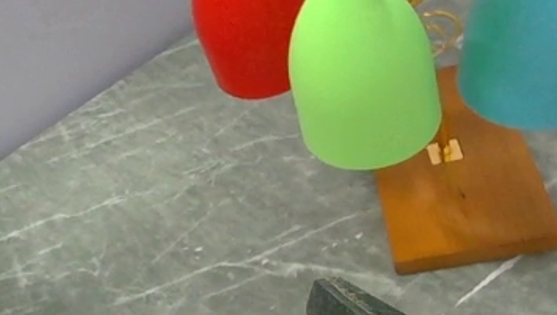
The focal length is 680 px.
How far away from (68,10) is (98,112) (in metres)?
0.126

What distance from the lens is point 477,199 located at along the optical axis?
0.576m

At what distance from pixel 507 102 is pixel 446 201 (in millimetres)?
181

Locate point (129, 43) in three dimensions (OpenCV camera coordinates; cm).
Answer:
(-19.1, -14.6, 86.1)

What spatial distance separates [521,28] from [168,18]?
1.864 ft

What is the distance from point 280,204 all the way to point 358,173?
0.250 feet

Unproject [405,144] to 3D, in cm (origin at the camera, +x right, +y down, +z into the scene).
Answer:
(6.9, -0.6, 40.9)

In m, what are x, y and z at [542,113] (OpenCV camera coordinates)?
(0.142, -0.023, 0.415)

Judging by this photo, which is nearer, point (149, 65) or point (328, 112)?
point (328, 112)

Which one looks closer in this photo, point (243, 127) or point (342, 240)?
point (342, 240)

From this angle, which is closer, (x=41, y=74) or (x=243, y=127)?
(x=243, y=127)

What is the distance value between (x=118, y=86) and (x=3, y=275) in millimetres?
291

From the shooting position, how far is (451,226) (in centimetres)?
56.4

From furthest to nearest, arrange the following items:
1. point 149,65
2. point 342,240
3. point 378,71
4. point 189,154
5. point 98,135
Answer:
point 149,65, point 98,135, point 189,154, point 342,240, point 378,71

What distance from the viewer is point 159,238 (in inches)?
25.68

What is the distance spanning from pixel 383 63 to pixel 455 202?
236 mm

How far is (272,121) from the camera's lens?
0.731 meters

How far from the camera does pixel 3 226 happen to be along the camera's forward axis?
0.719 m

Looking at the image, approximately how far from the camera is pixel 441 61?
72.9 cm

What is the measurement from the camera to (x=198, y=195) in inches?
26.83

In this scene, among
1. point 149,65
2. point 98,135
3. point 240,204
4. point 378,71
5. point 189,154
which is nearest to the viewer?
point 378,71

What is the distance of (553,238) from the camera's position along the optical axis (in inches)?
21.44

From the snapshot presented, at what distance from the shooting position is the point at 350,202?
0.630m
